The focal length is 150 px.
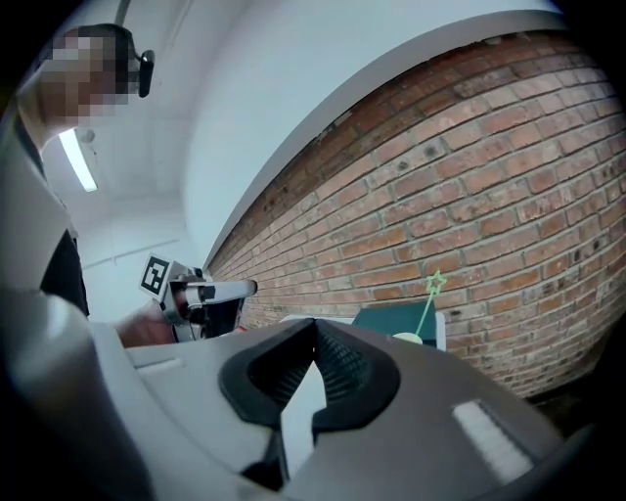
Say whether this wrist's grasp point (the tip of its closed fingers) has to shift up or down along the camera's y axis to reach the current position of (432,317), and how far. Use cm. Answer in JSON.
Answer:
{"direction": "down", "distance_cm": 11.6}

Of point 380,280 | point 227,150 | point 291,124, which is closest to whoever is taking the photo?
point 291,124

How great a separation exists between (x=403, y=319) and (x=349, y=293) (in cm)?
24.3

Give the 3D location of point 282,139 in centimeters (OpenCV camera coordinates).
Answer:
(-10.2, -34.0, 39.6)

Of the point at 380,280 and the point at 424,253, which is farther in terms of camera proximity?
the point at 380,280

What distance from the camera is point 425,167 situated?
12.02 inches

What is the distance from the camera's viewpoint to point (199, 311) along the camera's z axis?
0.662 feet

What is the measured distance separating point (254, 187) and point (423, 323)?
2.486 ft

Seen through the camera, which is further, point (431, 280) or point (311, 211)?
point (311, 211)

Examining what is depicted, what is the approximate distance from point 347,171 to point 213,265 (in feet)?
7.27

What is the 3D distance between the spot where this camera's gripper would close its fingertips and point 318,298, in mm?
602

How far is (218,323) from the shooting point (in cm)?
22.9

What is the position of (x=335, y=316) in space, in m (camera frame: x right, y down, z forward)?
(0.092, 0.315, 0.639)

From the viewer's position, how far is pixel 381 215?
415 millimetres

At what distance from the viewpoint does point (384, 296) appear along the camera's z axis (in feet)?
1.53

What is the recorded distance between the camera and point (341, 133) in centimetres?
41.3

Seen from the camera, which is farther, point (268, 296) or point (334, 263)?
point (268, 296)

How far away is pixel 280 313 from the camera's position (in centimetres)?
95.4

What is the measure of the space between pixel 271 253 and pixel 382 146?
72.9 centimetres

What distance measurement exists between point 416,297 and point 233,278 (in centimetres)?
156.7

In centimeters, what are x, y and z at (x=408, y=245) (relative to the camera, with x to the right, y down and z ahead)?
(27.0, -0.8, 38.6)

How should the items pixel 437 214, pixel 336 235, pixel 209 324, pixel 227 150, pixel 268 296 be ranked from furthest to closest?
1. pixel 268 296
2. pixel 227 150
3. pixel 336 235
4. pixel 437 214
5. pixel 209 324

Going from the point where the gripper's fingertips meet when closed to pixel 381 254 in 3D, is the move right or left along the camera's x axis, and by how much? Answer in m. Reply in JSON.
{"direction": "right", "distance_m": 0.219}

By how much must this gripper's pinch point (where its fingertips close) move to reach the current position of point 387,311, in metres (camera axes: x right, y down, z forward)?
(0.229, 0.141, 0.297)

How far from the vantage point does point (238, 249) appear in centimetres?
113.3

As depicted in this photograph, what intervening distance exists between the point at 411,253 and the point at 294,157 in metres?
0.56

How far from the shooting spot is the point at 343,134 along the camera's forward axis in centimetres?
41.0
